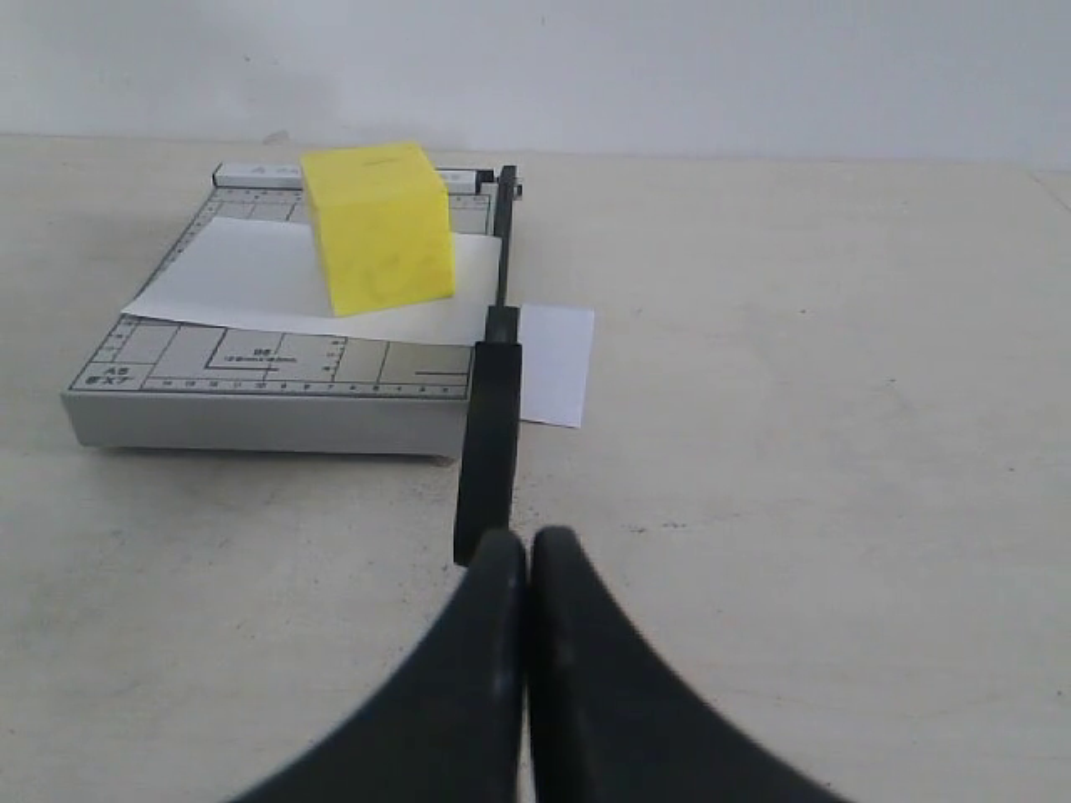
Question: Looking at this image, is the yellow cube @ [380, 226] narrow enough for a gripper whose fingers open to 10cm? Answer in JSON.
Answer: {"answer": true}

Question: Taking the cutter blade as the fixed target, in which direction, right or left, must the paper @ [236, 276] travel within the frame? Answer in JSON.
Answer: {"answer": "right"}

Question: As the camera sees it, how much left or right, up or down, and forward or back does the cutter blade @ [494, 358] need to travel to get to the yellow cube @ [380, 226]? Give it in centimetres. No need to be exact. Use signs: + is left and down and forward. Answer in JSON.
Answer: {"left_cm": 6, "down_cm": -6, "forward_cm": 6}

